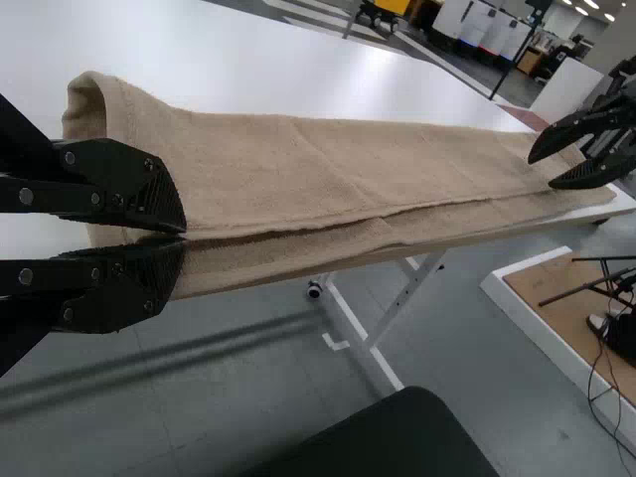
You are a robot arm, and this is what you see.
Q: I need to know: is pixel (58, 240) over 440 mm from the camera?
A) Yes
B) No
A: B) No
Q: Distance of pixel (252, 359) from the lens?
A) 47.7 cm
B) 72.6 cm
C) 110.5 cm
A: C) 110.5 cm
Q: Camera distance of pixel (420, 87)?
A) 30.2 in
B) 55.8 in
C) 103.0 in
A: A) 30.2 in
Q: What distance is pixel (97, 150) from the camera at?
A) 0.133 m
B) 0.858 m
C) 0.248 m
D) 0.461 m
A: A) 0.133 m
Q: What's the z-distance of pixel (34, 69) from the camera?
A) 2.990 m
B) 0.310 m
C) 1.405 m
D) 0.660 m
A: B) 0.310 m
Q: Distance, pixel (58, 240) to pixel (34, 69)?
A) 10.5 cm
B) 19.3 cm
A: B) 19.3 cm
